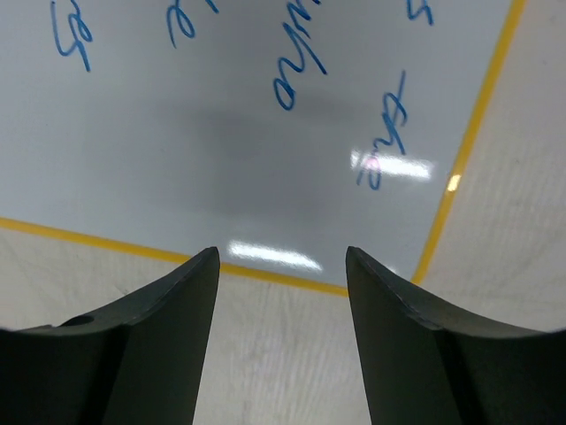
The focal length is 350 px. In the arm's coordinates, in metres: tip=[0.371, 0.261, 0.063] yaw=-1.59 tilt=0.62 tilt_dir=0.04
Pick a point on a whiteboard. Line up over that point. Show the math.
Whiteboard: at (281, 133)
Spot straight below the gripper: (285, 225)
Gap right in the picture ≈ -0.002 m
Gap up in the picture ≈ 0.051 m
Picture right, in the arm's axes = (cos(yaw), sin(yaw)) = (cos(-1.59), sin(-1.59)) = (-0.019, -1.000)
Picture up, in the arm's axes = (-sin(yaw), cos(yaw)) = (1.000, -0.019)
Move = gap right × picture right + gap up × picture up = -0.002 × (-0.019, -1.000) + 0.051 × (1.000, -0.019) = (0.051, 0.001) m
Target = tip + move = (0.371, 0.261) + (0.051, 0.001) = (0.422, 0.262) m
Distance to move = √(0.051² + 0.001²) = 0.051 m
Lined up already (within 0.02 m)? 0.051 ≥ 0.02, so no
